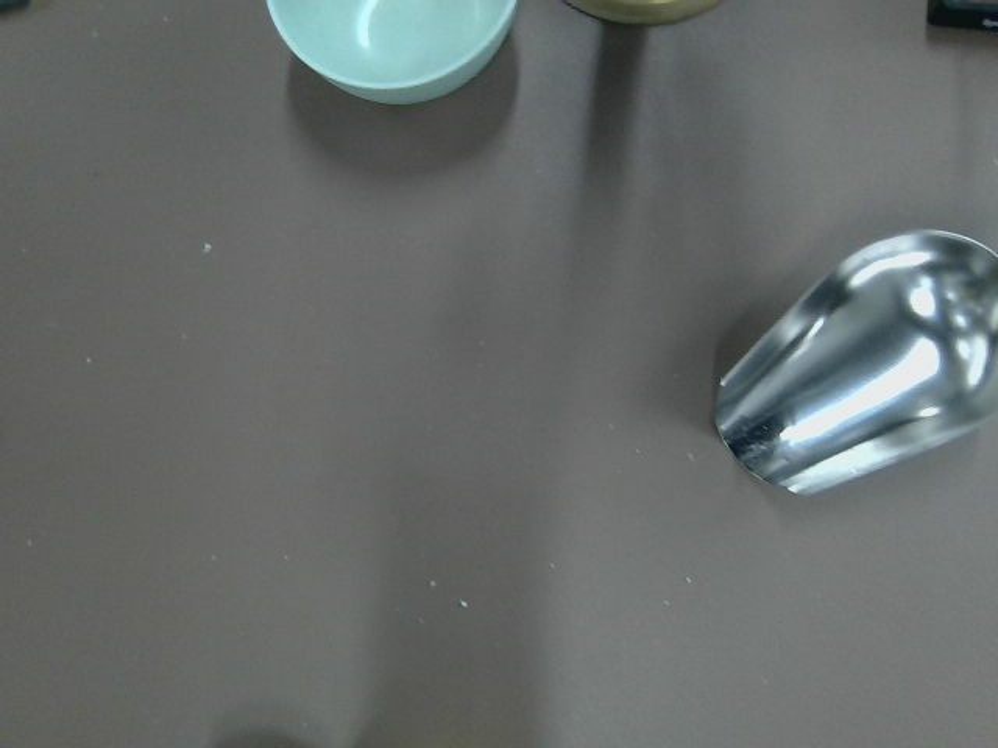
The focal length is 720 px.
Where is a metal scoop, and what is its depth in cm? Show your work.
Pixel: (858, 365)
Edges: (829, 273), (904, 459)
Span in pixels = √((904 − 829)² + (459 − 273)²) = 201 px
True span ≈ 9.7 cm
Distance = focal length × true span / span in pixels = 720 × 9.7 / 201 = 34.7 cm
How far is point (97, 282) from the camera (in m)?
0.426
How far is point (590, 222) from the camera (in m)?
0.399
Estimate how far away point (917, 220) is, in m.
0.380
